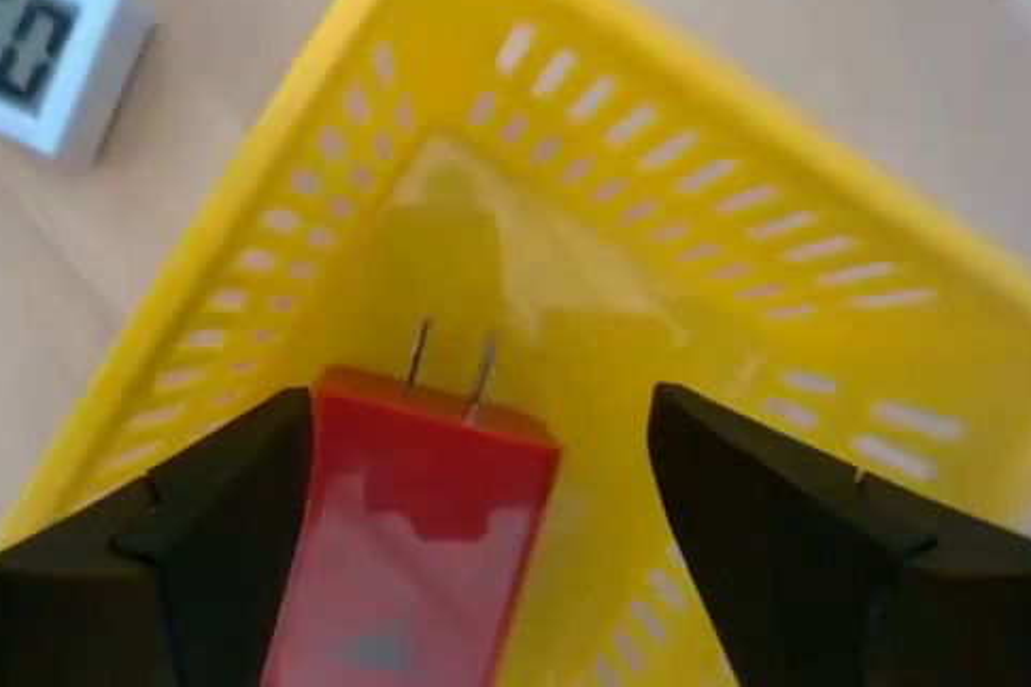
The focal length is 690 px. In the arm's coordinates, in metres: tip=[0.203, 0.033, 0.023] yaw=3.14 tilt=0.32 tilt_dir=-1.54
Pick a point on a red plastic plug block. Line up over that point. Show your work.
Red plastic plug block: pixel (434, 473)
Spot straight below the gripper: (482, 395)
Error right in the image ≈ -0.009 m
Error up in the image ≈ -0.011 m
Image right, in the arm's axes = (cos(yaw), sin(yaw)) = (cos(3.14), sin(3.14)) = (-1.000, 0.002)
Image up, in the arm's axes = (-sin(yaw), cos(yaw)) = (-0.002, -1.000)
Move = error right · image right + error up · image up = -0.009 · (-1.000, 0.002) + (-0.011) · (-0.002, -1.000) = (0.009, 0.011) m
Goal = tip + move = (0.203, 0.033) + (0.009, 0.011) = (0.212, 0.044) m
Distance to move = √(0.009² + 0.011²) = 0.014 m
Lined up to begin with (within 0.02 m)? 0.014 < 0.02, so yes
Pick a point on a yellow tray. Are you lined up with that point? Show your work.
Yellow tray: pixel (515, 173)
Spot straight below the gripper: (482, 395)
Error right in the image ≈ 0.008 m
Error up in the image ≈ 0.043 m
Image right, in the arm's axes = (cos(yaw), sin(yaw)) = (cos(3.14), sin(3.14)) = (-1.000, 0.002)
Image up, in the arm's axes = (-sin(yaw), cos(yaw)) = (-0.002, -1.000)
Move = error right · image right + error up · image up = 0.008 · (-1.000, 0.002) + 0.043 · (-0.002, -1.000) = (-0.008, -0.043) m
Goal = tip + move = (0.203, 0.033) + (-0.008, -0.043) = (0.195, -0.010) m
Distance to move = √((-0.008)² + (-0.043)²) = 0.044 m
Lined up (within 0.02 m)? 0.044 ≥ 0.02, so no
